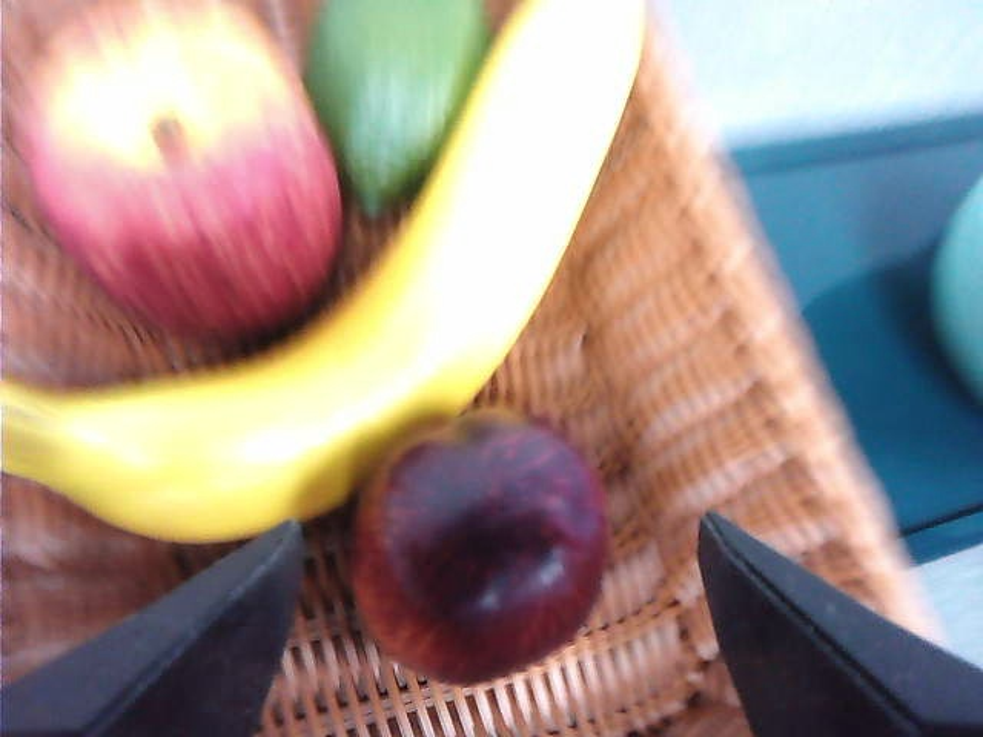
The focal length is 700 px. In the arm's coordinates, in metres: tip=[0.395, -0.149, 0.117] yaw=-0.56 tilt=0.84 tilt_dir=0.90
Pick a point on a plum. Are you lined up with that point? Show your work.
Plum: pixel (478, 544)
Going straight down, the gripper lands at: (497, 560)
Gap right in the image ≈ -0.004 m
Gap up in the image ≈ 0.003 m
Image right, in the arm's axes = (cos(yaw), sin(yaw)) = (cos(-0.56), sin(-0.56)) = (0.847, -0.531)
Image up, in the arm's axes = (-sin(yaw), cos(yaw)) = (0.531, 0.847)
Move = gap right × image right + gap up × image up = -0.004 × (0.847, -0.531) + 0.003 × (0.531, 0.847) = (-0.002, 0.005) m
Target = tip + move = (0.395, -0.149) + (-0.002, 0.005) = (0.393, -0.144) m
Distance to move = √((-0.002)² + 0.005²) = 0.005 m
Lined up (within 0.02 m)? 0.005 < 0.02, so yes
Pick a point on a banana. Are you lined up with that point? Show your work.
Banana: pixel (415, 290)
Going straight down, the gripper lands at: (497, 560)
Gap right in the image ≈ -0.020 m
Gap up in the image ≈ 0.072 m
Image right, in the arm's axes = (cos(yaw), sin(yaw)) = (cos(-0.56), sin(-0.56)) = (0.847, -0.531)
Image up, in the arm's axes = (-sin(yaw), cos(yaw)) = (0.531, 0.847)
Move = gap right × image right + gap up × image up = -0.020 × (0.847, -0.531) + 0.072 × (0.531, 0.847) = (0.021, 0.072) m
Target = tip + move = (0.395, -0.149) + (0.021, 0.072) = (0.416, -0.077) m
Distance to move = √(0.021² + 0.072²) = 0.075 m
Lined up (within 0.02 m)? 0.075 ≥ 0.02, so no
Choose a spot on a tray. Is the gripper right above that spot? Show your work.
Tray: pixel (859, 307)
Going straight down, the gripper lands at: (497, 560)
Gap right in the image ≈ 0.143 m
Gap up in the image ≈ 0.110 m
Image right, in the arm's axes = (cos(yaw), sin(yaw)) = (cos(-0.56), sin(-0.56)) = (0.847, -0.531)
Image up, in the arm's axes = (-sin(yaw), cos(yaw)) = (0.531, 0.847)
Move = gap right × image right + gap up × image up = 0.143 × (0.847, -0.531) + 0.110 × (0.531, 0.847) = (0.180, 0.017) m
Target = tip + move = (0.395, -0.149) + (0.180, 0.017) = (0.575, -0.132) m
Distance to move = √(0.180² + 0.017²) = 0.181 m
Lined up (within 0.02 m)? 0.181 ≥ 0.02, so no
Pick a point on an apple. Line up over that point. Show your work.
Apple: pixel (175, 169)
Going straight down, the gripper lands at: (497, 560)
Gap right in the image ≈ -0.075 m
Gap up in the image ≈ 0.084 m
Image right, in the arm's axes = (cos(yaw), sin(yaw)) = (cos(-0.56), sin(-0.56)) = (0.847, -0.531)
Image up, in the arm's axes = (-sin(yaw), cos(yaw)) = (0.531, 0.847)
Move = gap right × image right + gap up × image up = -0.075 × (0.847, -0.531) + 0.084 × (0.531, 0.847) = (-0.019, 0.111) m
Target = tip + move = (0.395, -0.149) + (-0.019, 0.111) = (0.376, -0.038) m
Distance to move = √((-0.019)² + 0.111²) = 0.113 m
Lined up to begin with (within 0.02 m)? 0.113 ≥ 0.02, so no
